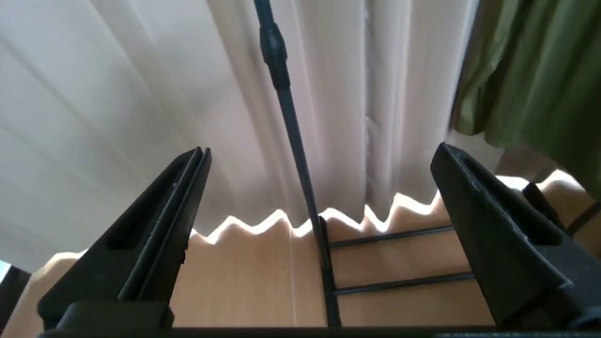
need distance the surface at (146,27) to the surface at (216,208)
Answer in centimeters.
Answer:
68.1 cm
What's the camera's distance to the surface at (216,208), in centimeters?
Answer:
111.6 cm
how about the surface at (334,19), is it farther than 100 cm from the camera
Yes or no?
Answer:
no
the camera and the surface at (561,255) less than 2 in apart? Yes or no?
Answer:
no
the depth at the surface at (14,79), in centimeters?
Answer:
65.4 cm
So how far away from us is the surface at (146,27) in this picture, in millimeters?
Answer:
568 mm
